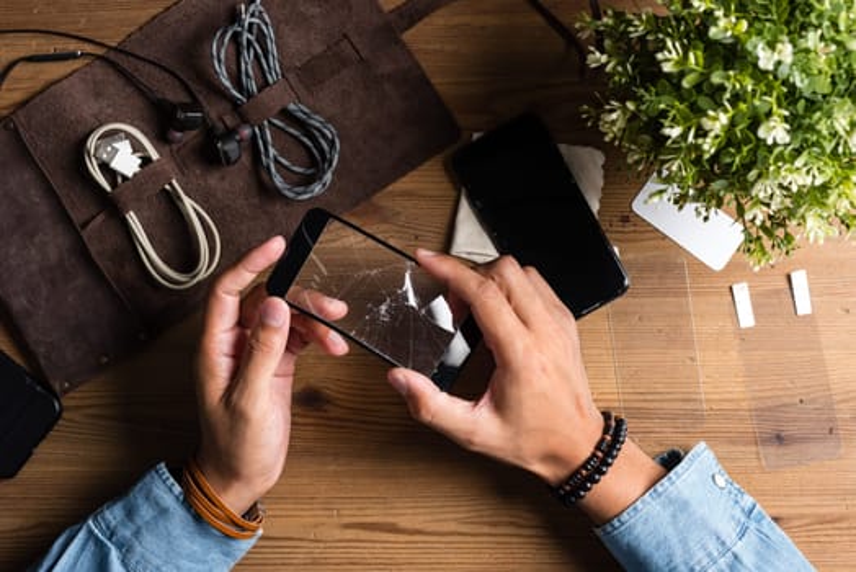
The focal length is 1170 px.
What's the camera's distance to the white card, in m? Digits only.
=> 0.854
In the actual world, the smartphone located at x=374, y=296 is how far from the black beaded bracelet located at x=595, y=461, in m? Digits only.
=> 0.187
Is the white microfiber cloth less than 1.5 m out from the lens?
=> yes
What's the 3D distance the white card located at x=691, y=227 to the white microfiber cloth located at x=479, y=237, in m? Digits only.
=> 0.155
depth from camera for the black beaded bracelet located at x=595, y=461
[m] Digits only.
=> 0.777
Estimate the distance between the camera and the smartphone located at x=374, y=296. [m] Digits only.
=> 0.810
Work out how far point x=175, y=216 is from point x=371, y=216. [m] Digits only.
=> 0.140
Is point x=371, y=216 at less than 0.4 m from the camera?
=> no
